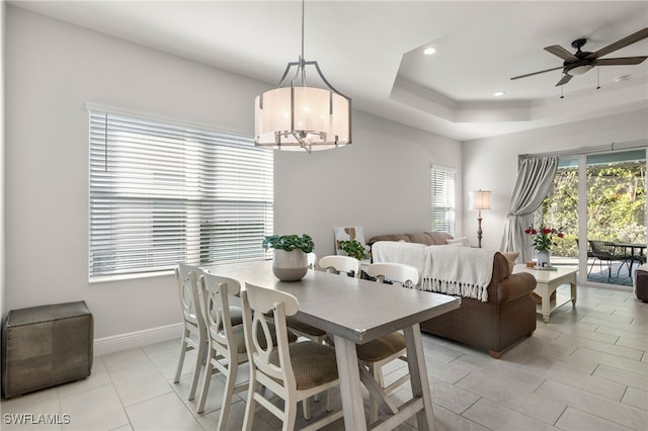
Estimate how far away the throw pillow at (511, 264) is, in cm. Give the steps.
Edges: (510, 251), (510, 274)
True size ≈ 23.1 cm
Apparent size = 274 - 251 = 23 px
Focal length ≈ 330 px
Distance = focal length * true size / apparent size = 330 * 23.1 / 23 = 331.4 cm
